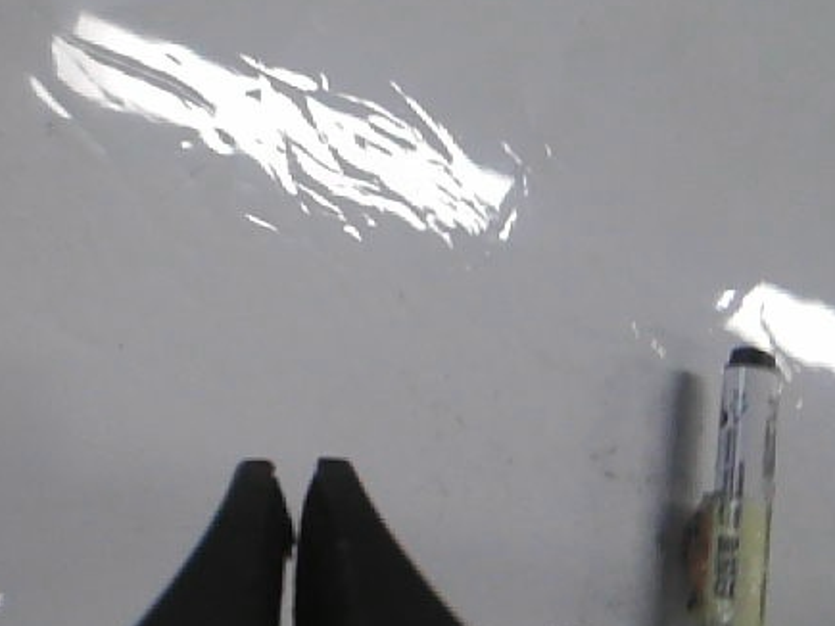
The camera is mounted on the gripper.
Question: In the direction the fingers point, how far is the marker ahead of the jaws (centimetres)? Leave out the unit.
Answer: 14.6

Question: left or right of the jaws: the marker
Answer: right

